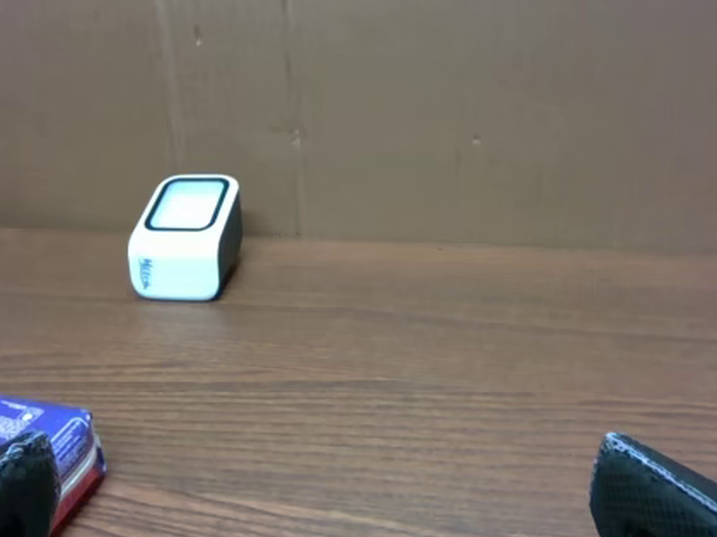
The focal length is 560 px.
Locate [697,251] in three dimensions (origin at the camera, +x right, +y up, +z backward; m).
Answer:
(0.353, 0.018, -0.601)

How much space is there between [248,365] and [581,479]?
0.242 meters

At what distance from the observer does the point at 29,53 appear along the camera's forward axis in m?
0.616

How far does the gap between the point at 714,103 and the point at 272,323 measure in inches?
18.19

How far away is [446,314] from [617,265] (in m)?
0.207

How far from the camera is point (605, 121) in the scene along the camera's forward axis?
560mm

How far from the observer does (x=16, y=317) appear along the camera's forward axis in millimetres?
499

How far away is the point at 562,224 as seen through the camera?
0.610 meters

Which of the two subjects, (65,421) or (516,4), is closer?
(65,421)

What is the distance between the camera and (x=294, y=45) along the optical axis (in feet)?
1.872

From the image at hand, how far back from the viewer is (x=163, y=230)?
0.513 m

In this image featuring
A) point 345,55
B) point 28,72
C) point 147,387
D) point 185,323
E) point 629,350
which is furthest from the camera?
point 28,72

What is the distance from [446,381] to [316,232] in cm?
29.8

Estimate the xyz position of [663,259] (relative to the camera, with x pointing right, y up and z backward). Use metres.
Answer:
(0.312, 0.009, -0.589)

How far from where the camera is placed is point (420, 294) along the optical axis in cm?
53.3

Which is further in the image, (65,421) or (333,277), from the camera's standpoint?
(333,277)

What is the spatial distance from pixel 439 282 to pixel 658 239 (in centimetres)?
24.4

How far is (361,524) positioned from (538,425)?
0.139 meters

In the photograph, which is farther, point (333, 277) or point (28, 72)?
point (28, 72)

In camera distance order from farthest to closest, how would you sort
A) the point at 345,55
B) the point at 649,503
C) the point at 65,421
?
1. the point at 345,55
2. the point at 65,421
3. the point at 649,503

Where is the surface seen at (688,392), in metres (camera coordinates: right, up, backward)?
(0.227, -0.086, -0.398)

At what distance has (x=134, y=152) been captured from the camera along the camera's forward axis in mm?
650

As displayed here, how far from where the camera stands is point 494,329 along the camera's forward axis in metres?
0.473
